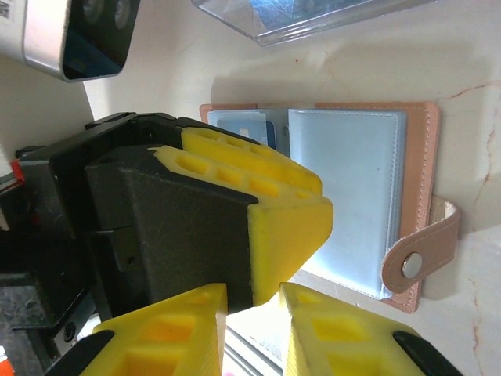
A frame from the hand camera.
Along the gripper's pointing direction, the blue credit card at (x=254, y=129) lies ahead of the fingertips by 11.7 centimeters.
Centering the tool tip on the blue credit card at (x=254, y=129) calls for a sideways translation of 0.1 centimeters right.
In the tool frame, the up-or-down offset from the tool line to the blue credit card at (x=254, y=129) is 1.9 centimeters up.
